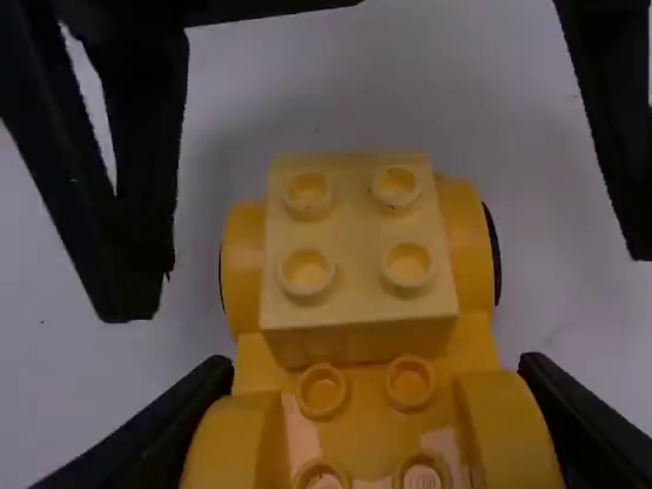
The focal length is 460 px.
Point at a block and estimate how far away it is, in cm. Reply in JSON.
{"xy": [358, 289], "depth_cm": 7.9}
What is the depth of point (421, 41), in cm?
19.9
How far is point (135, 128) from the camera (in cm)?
10.3
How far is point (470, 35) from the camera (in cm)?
19.9
